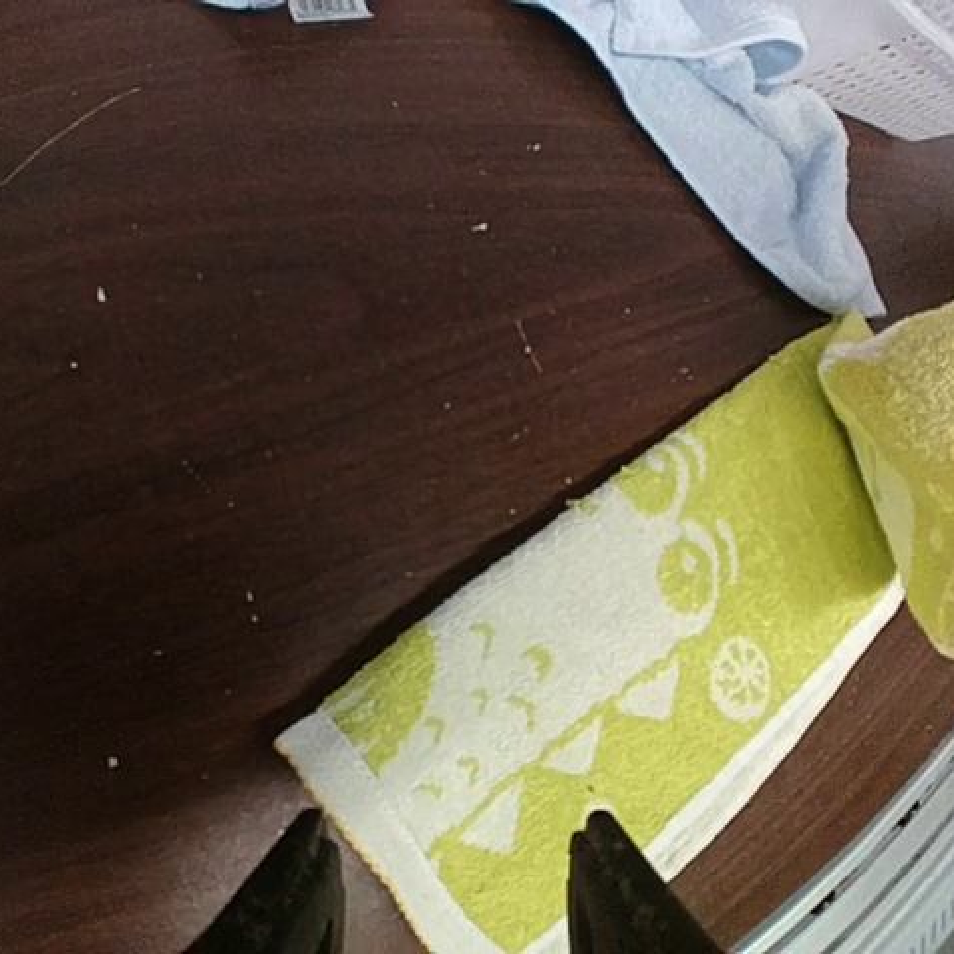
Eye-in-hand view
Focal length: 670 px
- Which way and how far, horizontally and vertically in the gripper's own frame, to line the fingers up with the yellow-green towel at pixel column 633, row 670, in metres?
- The gripper should go 0.055 m right and 0.044 m down.
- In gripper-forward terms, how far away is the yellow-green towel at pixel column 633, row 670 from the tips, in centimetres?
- The yellow-green towel at pixel column 633, row 670 is 9.6 cm ahead.
